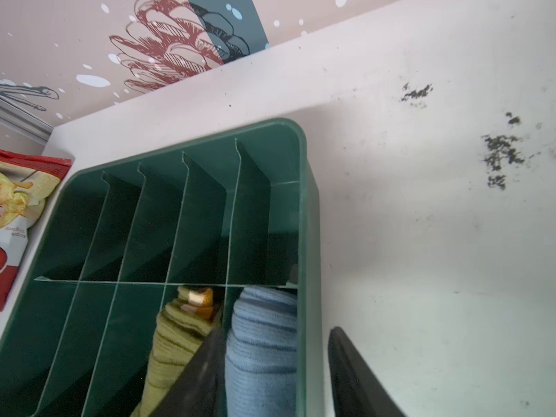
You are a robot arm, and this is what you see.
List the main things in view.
Divided green box, olive knit roll, light blue knit roll, red and yellow packet, metal wire object, white surface, patterned backdrop, gripper tips
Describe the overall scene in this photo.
A dark green divided box sits on a white surface with some dark worn marks. Two of its compartments hold rolled-up knitted fabric, one olive green and one light blue, and the dark tips of a gripper show at the bottom edge. Behind it is a patterned wall or panel, with a red and yellow packet at the left.
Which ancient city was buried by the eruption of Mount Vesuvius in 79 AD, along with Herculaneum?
Pompeii was buried by that eruption.
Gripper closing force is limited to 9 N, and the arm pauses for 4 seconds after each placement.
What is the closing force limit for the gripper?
The closing force is limited to 9 N.
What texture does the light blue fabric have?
It has a ribbed, knitted texture.
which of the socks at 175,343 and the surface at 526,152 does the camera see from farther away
The surface at 526,152
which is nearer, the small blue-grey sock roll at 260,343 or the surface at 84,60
The small blue-grey sock roll at 260,343
